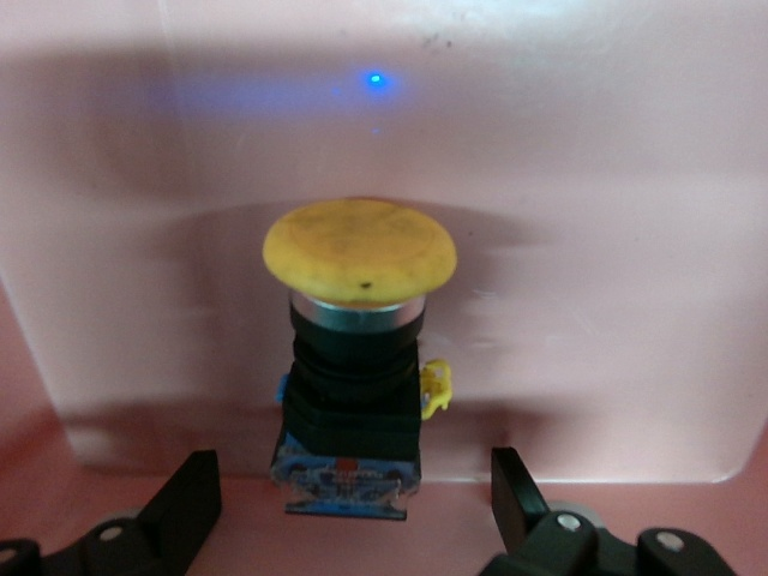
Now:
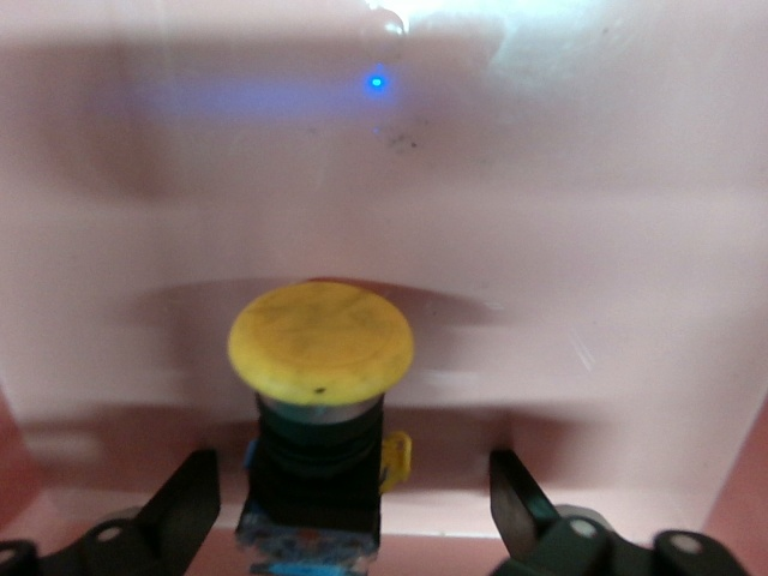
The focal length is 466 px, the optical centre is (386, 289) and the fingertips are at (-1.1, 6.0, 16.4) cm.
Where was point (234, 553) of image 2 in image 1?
[264, 507]
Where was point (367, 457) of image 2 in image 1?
[409, 377]
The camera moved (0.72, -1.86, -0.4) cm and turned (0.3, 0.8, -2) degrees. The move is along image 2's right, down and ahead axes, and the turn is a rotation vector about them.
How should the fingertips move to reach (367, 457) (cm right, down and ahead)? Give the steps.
Same point in image 1: (409, 377)
Lens distortion: small
With the camera's turn undone = (409, 377) rotated by (-0.3, -0.8, 2) degrees = (399, 380)
Shift in y = 380 − 457 = -77 px
Pixels from centre = 380 − 289 = 91 px
Depth = (focal length × move down − pixels from centre × move ahead) ÷ shift = (466 × (-1.86) − 91 × (-0.4)) ÷ (-77) = (-866.76 − (-36.4)) ÷ (-77) = -830.36 ÷ (-77) = 10.8 cm
Right of the camera = (x − centre x) × depth ÷ focal length = (367 − 386) × 10.8 ÷ 466 = -0.4 cm
Down from the camera = (y − centre y) × depth ÷ focal length = (457 − 289) × 10.8 ÷ 466 = 3.9 cm
Offset = (right, down, depth) − fingertips = (-0.4, 3.9, 10.8) − (-1.1, 6.0, 16.4) = (0.7, -2.1, -5.6) cm
Between the fingers? no
